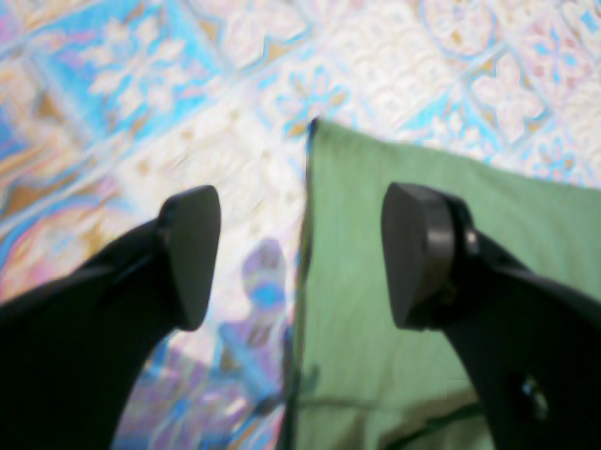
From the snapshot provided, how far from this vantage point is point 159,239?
0.271 ft

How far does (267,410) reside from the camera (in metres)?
0.21

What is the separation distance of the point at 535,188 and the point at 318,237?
0.705ft

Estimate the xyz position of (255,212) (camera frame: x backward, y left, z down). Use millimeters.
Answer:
(-226, 29, -8)

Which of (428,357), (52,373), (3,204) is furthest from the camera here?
(428,357)

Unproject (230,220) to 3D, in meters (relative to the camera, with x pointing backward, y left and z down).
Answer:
(-0.221, 0.045, -0.003)

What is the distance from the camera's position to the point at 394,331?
0.788 ft

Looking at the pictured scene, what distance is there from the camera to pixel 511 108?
0.31m

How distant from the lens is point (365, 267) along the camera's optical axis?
24.1cm

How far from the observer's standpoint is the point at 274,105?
0.801 ft

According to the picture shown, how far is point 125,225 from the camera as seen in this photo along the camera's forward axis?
0.20 m

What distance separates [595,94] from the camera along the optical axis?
1.124 ft

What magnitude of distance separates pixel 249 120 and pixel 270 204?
0.199ft

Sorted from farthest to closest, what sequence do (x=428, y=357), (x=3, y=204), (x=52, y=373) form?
(x=428, y=357) → (x=3, y=204) → (x=52, y=373)

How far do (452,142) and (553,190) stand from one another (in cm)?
11.5

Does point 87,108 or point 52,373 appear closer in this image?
point 52,373

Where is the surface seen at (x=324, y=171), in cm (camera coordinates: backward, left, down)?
(-24.5, -1.8, -3.8)

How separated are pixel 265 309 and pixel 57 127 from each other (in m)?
0.17

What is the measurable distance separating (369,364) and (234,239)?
12.6cm

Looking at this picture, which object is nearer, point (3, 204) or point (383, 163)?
point (3, 204)

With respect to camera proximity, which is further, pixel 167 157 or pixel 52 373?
pixel 167 157

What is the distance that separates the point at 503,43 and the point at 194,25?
0.922 ft

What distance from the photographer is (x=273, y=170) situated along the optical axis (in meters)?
0.23
